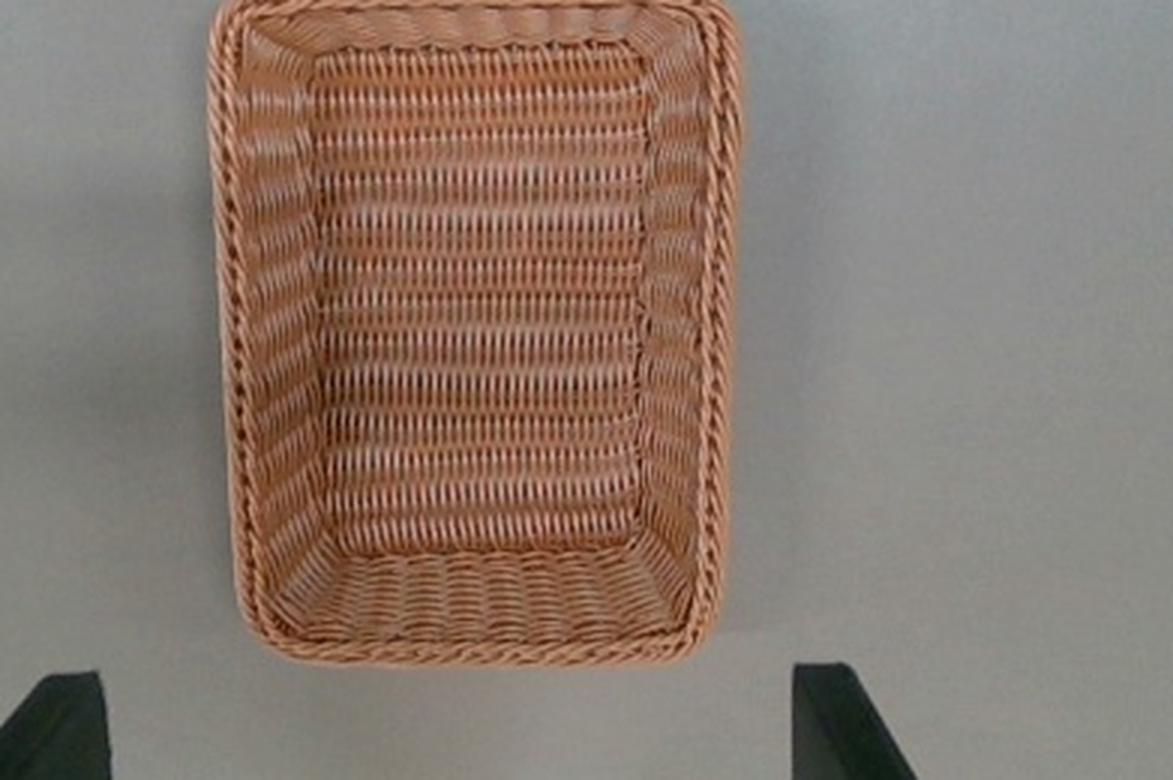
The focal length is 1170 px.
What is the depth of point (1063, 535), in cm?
62.7
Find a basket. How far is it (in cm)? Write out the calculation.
Position in the image: (478, 169)
Edges: (223, 319), (730, 319)
Apparent size = 730 - 223 = 507 px
Physical size ~ 24.1 cm
Distance = focal length * physical size / apparent size = 1170 * 24.1 / 507 = 55.6 cm
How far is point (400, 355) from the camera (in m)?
0.62
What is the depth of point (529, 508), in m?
0.63
